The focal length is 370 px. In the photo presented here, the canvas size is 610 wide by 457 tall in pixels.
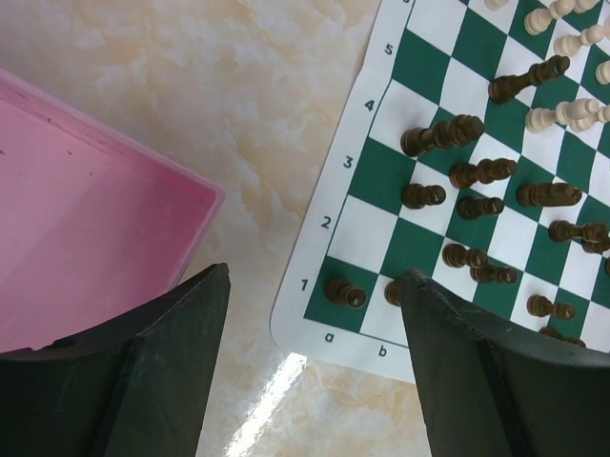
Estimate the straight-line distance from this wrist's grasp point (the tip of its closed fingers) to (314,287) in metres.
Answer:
0.064

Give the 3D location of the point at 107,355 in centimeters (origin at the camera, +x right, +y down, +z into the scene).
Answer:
(-3.6, 2.2, 6.5)

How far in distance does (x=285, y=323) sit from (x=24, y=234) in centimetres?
13.1

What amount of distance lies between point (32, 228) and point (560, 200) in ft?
0.977

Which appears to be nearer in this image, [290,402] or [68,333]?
[68,333]

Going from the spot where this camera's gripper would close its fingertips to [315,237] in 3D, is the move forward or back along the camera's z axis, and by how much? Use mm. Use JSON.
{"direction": "forward", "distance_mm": 62}

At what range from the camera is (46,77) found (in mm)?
167

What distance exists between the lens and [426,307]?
11.4 centimetres

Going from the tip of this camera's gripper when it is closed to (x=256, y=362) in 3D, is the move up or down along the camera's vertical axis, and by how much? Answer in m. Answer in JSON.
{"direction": "down", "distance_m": 0.053}

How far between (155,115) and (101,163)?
0.035 meters

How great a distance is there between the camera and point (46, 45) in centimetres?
16.7

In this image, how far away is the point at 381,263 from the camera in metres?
0.226

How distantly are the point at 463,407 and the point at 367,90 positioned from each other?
183mm

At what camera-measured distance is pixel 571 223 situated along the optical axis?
278 mm

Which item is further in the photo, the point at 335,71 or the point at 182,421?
the point at 335,71

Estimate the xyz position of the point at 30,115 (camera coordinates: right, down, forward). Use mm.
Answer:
(-122, -50, 161)

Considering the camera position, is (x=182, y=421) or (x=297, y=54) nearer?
(x=182, y=421)

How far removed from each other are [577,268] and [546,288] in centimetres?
3.5

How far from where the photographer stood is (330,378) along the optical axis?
216 mm

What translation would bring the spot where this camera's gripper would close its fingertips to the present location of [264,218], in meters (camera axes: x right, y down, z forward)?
(-0.025, -0.025, 0.052)

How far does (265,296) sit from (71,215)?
101 mm

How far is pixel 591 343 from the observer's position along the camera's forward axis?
28.8 centimetres

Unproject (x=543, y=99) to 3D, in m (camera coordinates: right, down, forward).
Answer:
(0.170, -0.094, 0.267)

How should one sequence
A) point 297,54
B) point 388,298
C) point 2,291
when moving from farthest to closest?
point 388,298, point 297,54, point 2,291

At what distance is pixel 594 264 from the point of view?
0.288 m

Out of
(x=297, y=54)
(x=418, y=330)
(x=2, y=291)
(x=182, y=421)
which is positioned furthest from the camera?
(x=297, y=54)

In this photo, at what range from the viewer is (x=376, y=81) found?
0.729 feet
